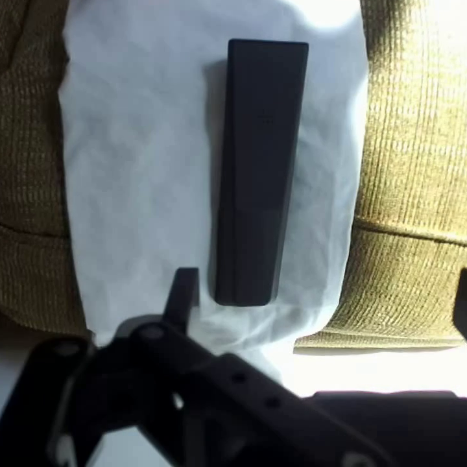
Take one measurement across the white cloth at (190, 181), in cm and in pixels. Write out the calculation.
Physical size ≈ 18.4 cm
Endpoints: (66, 181), (358, 181)
Apparent size = 358 − 66 = 292 px
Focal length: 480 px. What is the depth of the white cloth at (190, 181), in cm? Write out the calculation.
Depth = focal length × physical size / apparent size = 480 × 18.4 / 292 = 30.2 cm
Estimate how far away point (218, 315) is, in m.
0.33
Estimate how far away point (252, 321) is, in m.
0.33
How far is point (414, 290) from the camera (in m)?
0.34
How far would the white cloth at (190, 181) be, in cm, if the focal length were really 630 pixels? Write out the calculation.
Depth = focal length × physical size / apparent size = 630 × 18.4 / 292 = 39.7 cm
